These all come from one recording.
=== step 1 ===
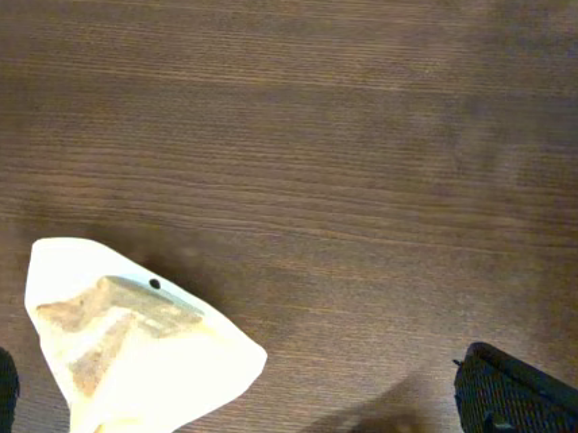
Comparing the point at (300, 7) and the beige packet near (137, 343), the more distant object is the point at (300, 7).
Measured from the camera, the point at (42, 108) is 30.3cm away.
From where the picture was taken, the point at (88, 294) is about 25.9cm away.
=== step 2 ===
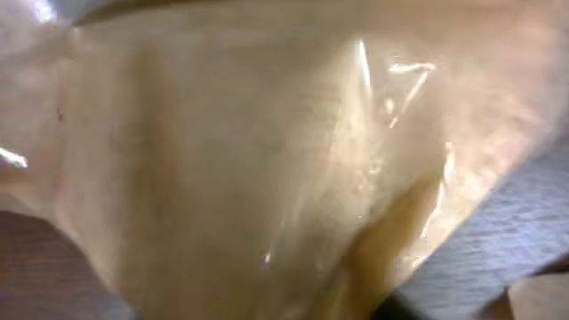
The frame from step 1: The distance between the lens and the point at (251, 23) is 31.5cm.
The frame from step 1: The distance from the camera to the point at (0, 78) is 30.8cm.
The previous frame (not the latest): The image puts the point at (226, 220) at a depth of 28.9cm.
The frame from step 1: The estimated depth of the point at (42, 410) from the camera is 26.6cm.
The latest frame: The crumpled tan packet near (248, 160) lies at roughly 8.7cm from the camera.
